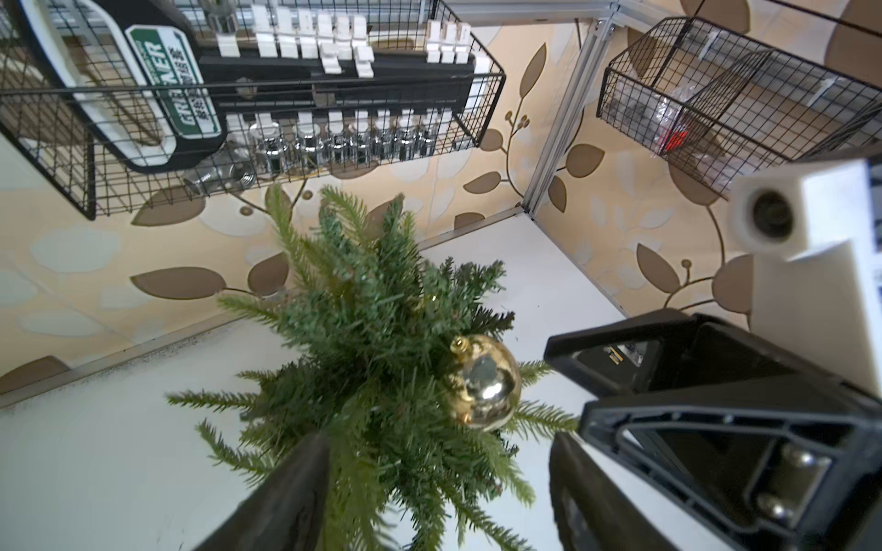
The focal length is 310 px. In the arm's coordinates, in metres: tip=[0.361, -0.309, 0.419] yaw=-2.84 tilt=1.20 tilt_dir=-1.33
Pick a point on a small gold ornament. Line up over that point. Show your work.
Small gold ornament: pixel (485, 381)
Spot straight below the gripper: (393, 539)
Offset right in the image ≈ 0.039 m
Offset up in the image ≈ 0.055 m
Image right, in the arm's axes = (cos(yaw), sin(yaw)) = (cos(-2.84), sin(-2.84)) = (-0.955, -0.297)
Image up, in the arm's axes = (-sin(yaw), cos(yaw)) = (0.297, -0.955)
Move = offset right × image right + offset up × image up = 0.039 × (-0.955, -0.297) + 0.055 × (0.297, -0.955) = (-0.021, -0.064) m
Target = tip + move = (0.361, -0.309) + (-0.021, -0.064) = (0.340, -0.373) m
Distance to move = √((-0.021)² + (-0.064)²) = 0.067 m
Lined up before moving (within 0.02 m)? 0.067 ≥ 0.02, so no
